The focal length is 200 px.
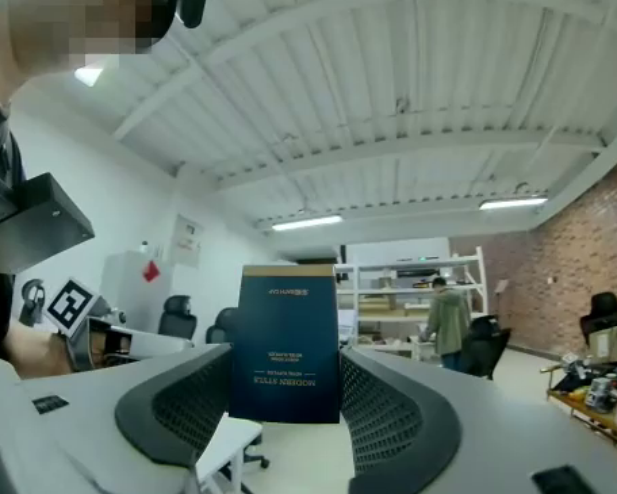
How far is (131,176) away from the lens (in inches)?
84.11

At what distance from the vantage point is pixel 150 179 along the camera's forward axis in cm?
245.5

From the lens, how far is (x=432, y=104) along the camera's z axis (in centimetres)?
206.2

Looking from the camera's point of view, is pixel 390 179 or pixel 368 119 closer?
pixel 368 119

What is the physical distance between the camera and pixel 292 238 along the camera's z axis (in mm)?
5721

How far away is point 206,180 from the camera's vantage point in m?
3.433

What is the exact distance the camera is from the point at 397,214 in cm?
449.4

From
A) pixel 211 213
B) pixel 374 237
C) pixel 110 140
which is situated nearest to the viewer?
pixel 110 140

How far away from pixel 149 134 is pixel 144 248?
6.126 feet

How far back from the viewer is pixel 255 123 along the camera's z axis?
2.429m

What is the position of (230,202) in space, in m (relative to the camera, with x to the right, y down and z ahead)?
(-1.686, -0.985, 4.155)

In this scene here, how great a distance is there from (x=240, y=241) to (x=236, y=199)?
96.4cm

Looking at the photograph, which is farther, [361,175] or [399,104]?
[361,175]

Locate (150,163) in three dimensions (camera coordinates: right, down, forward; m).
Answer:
(-2.419, -1.330, 2.463)

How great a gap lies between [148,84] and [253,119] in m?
1.393

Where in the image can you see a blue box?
[284, 328]

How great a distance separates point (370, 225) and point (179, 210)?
437.8 centimetres

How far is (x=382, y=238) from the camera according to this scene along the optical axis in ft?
17.025
